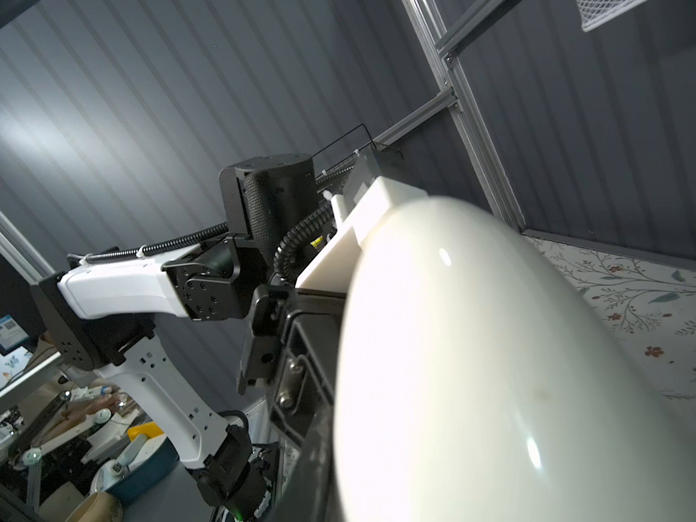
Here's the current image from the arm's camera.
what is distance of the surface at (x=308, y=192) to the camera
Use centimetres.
~20.3cm
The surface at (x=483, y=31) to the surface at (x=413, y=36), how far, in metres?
~0.177m
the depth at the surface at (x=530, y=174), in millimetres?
~653mm
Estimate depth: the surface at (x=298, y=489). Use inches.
~2.5in
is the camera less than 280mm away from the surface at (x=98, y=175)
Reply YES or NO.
NO
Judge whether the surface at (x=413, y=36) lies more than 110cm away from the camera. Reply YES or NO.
NO
